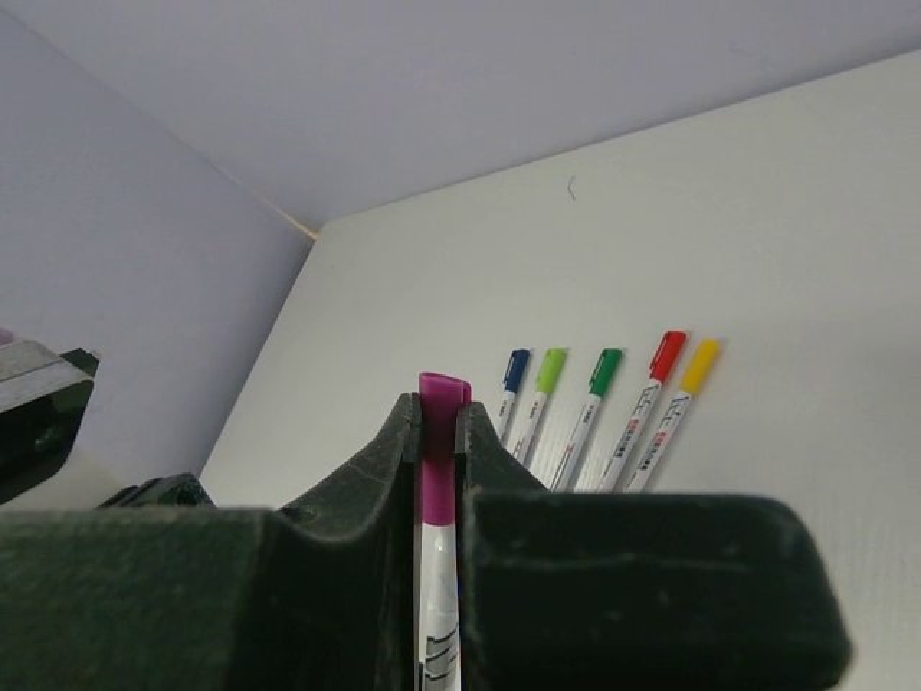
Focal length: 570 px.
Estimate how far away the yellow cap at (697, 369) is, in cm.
40.7
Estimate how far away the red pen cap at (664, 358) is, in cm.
43.0
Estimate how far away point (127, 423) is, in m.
0.745
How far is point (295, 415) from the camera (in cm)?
68.7
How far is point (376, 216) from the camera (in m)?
0.812
